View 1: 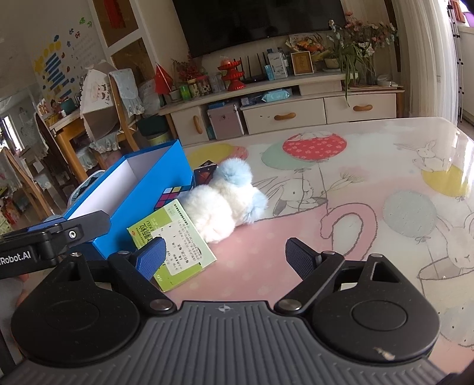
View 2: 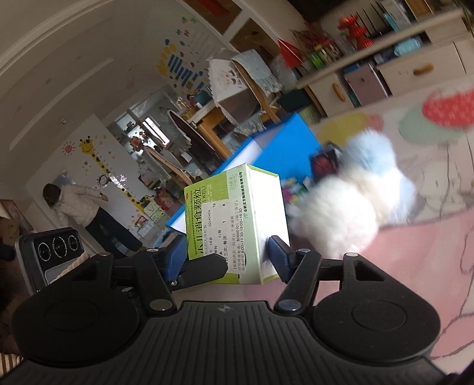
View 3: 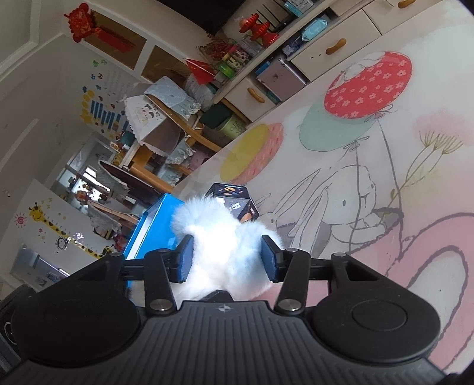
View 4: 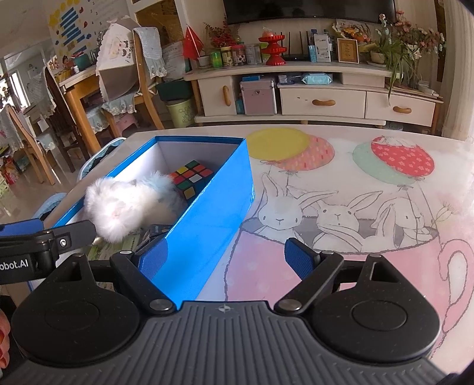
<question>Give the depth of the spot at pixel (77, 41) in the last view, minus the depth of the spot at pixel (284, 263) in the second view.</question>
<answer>1533 millimetres</answer>
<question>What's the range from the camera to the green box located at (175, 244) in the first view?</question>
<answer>About 229 millimetres</answer>
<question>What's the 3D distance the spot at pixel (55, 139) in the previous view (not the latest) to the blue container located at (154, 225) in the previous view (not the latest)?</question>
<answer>About 3984 millimetres</answer>
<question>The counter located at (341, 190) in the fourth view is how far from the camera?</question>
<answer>About 293 millimetres</answer>
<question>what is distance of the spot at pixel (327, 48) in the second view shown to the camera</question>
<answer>About 1115 millimetres</answer>
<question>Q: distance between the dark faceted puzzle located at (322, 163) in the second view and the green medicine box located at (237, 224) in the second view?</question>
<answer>About 159 millimetres</answer>
